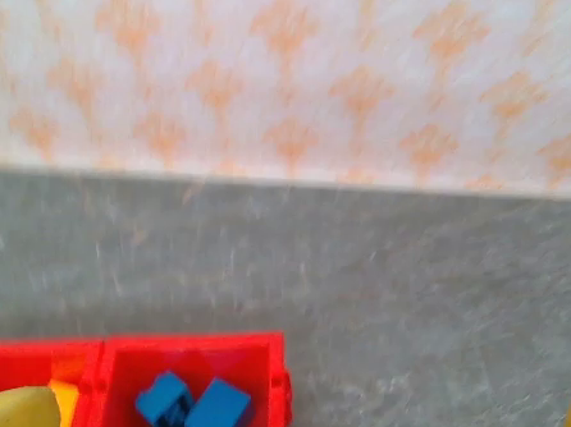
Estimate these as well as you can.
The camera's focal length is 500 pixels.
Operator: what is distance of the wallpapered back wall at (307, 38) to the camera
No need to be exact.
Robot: I'd say 0.45 m.
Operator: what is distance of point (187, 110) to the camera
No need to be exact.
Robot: I'd say 0.52 m.
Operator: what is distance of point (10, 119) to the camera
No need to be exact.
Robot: I'd say 0.56 m.
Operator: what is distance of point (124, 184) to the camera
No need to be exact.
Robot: I'd say 0.55 m.
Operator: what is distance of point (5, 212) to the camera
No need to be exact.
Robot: I'd say 0.53 m.
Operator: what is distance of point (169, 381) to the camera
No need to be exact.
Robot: I'd say 0.35 m.
